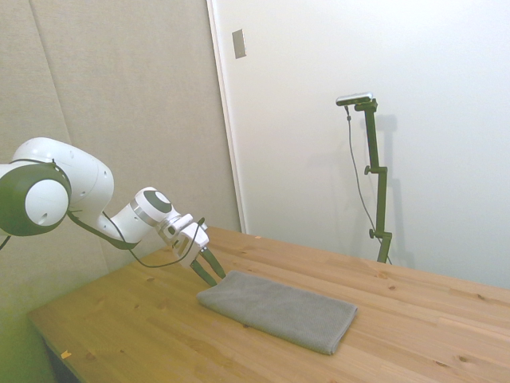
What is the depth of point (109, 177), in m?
0.667
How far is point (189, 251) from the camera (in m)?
0.909
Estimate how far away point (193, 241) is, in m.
0.861
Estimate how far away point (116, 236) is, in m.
0.808
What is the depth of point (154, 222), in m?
0.845
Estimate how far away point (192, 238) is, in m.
0.849
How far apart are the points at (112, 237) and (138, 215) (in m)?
0.082
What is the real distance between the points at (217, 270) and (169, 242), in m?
0.163
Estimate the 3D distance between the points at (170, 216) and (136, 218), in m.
0.110
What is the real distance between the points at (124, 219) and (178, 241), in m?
0.163
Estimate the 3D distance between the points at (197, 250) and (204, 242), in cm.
3.9
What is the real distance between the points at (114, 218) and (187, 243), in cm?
20.6
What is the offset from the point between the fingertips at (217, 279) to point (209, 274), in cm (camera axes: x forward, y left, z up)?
3.9, 3.1, 0.4
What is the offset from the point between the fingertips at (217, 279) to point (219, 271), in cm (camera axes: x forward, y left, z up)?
-3.8, -0.9, 3.3
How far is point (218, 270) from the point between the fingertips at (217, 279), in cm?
5.3
